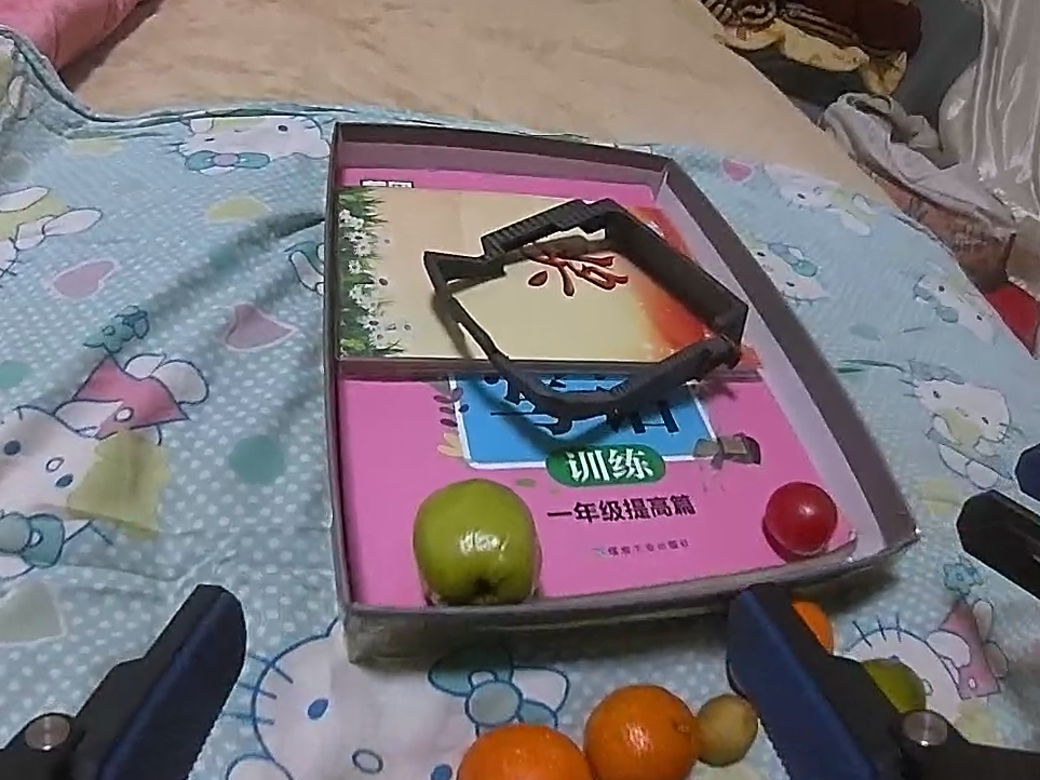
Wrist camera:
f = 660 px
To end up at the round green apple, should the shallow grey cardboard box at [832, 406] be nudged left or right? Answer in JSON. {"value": "left"}
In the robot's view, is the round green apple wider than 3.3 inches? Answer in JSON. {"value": false}
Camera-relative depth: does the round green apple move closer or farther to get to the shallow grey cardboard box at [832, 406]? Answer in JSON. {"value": "farther"}
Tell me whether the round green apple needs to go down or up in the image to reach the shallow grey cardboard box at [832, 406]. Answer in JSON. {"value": "up"}
